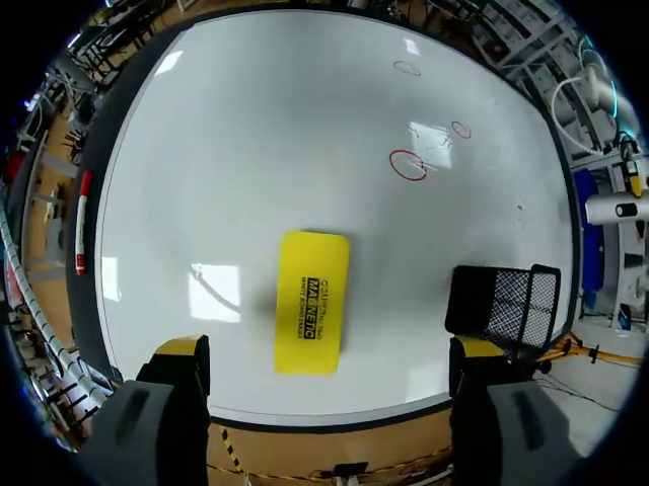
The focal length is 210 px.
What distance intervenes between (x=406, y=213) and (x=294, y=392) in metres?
0.20

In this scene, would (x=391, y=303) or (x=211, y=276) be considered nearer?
(x=211, y=276)

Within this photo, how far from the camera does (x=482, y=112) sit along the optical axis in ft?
0.71

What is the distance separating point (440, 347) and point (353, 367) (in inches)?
3.84

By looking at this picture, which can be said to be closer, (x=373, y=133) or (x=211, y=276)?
(x=211, y=276)

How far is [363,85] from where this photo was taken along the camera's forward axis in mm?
188

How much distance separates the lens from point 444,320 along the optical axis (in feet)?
0.62

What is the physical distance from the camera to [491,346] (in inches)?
3.10

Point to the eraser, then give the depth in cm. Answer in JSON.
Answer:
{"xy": [311, 300], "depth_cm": 14.7}

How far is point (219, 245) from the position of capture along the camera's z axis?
16.3cm

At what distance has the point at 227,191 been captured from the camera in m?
0.17

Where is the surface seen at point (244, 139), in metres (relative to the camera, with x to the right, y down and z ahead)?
(-0.078, -0.101, 0.168)

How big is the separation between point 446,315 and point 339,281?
0.421ft

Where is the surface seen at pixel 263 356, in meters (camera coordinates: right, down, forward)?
(-0.059, 0.096, 0.164)

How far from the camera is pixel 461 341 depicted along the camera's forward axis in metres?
0.09

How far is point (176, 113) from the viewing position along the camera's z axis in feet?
0.51

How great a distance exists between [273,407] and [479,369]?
7.40 inches
